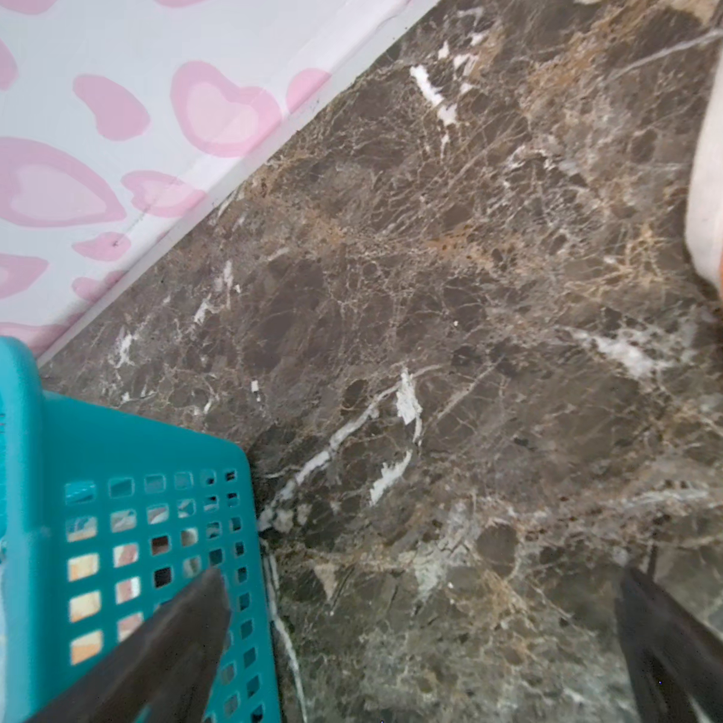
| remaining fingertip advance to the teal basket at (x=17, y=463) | 2.7 cm |
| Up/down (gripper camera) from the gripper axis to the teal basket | Up |
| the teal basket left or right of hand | Left |
